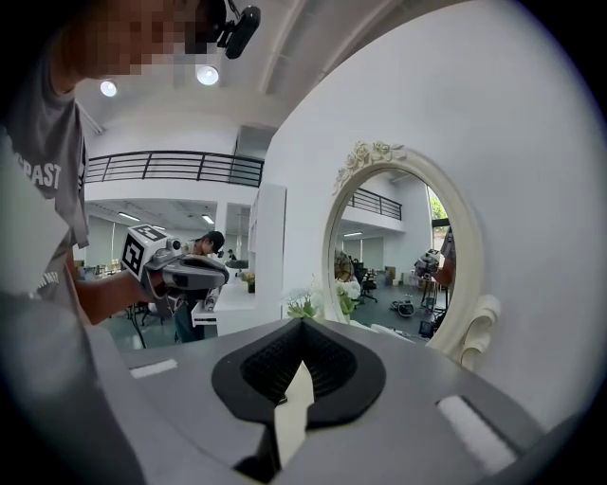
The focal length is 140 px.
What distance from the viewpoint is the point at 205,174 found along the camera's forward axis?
2.789 meters

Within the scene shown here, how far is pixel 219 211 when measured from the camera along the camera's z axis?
2811 millimetres

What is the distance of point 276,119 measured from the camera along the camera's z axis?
324.7 cm

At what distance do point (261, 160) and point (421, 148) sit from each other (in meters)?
3.889

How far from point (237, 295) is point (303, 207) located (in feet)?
4.083

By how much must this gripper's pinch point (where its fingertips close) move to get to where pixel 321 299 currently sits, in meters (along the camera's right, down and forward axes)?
(0.080, 0.176, 0.463)

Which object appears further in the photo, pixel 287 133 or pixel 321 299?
pixel 287 133

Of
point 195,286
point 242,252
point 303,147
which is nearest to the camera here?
point 195,286

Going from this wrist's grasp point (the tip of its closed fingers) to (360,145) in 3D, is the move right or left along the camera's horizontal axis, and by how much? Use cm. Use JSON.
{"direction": "right", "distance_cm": 18.7}

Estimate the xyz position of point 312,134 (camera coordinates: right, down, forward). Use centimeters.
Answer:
(6.5, -77.7, 87.2)

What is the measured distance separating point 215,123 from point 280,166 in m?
3.414

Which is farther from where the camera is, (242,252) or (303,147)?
(242,252)

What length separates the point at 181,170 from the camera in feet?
8.260

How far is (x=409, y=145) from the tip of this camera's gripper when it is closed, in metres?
0.432

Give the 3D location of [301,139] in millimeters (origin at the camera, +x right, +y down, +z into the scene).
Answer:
(-19, -907, 1080)

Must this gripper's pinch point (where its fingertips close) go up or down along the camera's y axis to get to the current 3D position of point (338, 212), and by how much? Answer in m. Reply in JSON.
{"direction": "up", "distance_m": 0.184}

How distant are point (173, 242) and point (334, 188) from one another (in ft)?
1.735

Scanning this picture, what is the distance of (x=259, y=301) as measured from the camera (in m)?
1.210

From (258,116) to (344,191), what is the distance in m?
4.456

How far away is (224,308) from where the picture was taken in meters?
1.113

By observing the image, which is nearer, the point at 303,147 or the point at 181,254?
the point at 181,254

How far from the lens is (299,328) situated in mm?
95

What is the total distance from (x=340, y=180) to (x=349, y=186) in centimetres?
4.1

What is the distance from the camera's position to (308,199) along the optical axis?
0.866 m

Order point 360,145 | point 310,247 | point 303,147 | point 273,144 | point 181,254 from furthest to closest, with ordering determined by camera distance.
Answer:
1. point 273,144
2. point 303,147
3. point 310,247
4. point 360,145
5. point 181,254

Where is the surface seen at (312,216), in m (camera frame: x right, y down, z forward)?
(0.053, -0.161, 0.809)

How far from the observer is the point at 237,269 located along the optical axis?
2.237 meters
